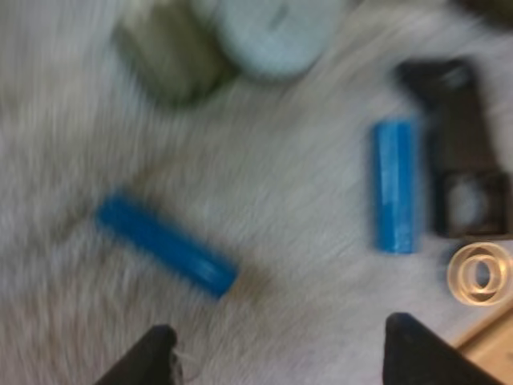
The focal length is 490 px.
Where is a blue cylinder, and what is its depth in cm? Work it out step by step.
Location: (394, 144)
Edges: (394, 119), (397, 252)
Apparent size = √((397 − 394)² + (252 − 119)²) = 133 px
Actual size ≈ 6.1 cm
Depth = focal length × actual size ÷ apparent size = 490 × 6.1 ÷ 133 = 22.5 cm
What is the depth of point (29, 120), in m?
0.21
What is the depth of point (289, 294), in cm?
22.6
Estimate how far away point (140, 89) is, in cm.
21.8
